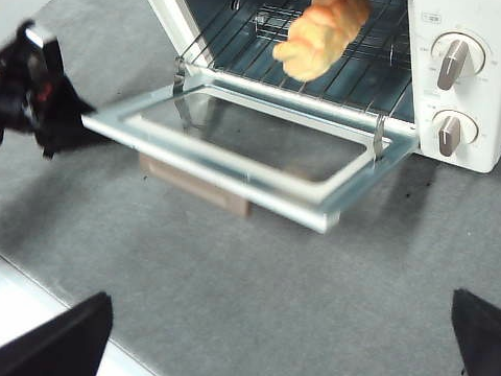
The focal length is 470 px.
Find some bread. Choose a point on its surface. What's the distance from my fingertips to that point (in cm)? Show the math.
Where the fingertips would meet: pixel (285, 305), depth ≈ 12.3 cm
Bread: pixel (334, 17), depth ≈ 41.5 cm
Forward = object depth − fingertip depth = 41.5 − 12.3 = 29.2 cm
Right of the fingertips ≈ 4.5 cm
Down from the fingertips ≈ -18.4 cm
Straight-line distance = √(forward² + right² + down²) = √(29.2² + 4.5² + (-18.4)²) = 34.8 cm
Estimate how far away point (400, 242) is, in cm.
42.5
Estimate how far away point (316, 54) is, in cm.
40.7
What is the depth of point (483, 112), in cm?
35.5
